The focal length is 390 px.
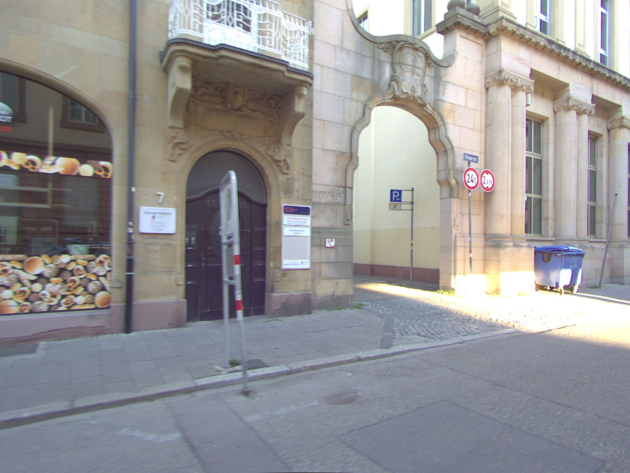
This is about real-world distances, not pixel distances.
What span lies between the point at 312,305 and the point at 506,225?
6482 millimetres

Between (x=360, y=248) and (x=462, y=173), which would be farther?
(x=360, y=248)

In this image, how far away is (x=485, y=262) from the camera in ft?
35.8

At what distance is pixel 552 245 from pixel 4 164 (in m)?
12.7

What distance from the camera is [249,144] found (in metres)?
7.10

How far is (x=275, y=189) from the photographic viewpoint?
7.34m

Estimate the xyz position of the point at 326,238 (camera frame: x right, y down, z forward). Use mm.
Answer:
(231, 42, 8228)

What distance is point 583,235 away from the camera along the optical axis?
15.0 m

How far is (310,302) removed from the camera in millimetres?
8016

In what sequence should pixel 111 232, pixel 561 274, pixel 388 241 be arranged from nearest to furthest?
pixel 111 232 < pixel 561 274 < pixel 388 241

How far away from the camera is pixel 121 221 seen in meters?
5.94

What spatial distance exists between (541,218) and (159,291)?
40.3 ft

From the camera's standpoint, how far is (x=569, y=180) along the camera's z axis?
42.1 feet

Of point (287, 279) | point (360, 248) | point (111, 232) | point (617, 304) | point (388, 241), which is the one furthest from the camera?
point (360, 248)

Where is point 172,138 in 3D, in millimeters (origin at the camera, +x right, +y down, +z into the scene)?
(-2314, -1526, 6271)

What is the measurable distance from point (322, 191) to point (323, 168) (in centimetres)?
49

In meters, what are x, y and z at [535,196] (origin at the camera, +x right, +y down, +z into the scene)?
(7.47, -1.31, 13.26)

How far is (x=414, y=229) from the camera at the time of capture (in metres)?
13.3

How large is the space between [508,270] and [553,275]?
5.42 ft

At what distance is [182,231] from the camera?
6.70 meters

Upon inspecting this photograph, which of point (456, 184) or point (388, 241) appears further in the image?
point (388, 241)

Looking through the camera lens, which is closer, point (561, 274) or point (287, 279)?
point (287, 279)

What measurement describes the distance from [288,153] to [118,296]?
383cm
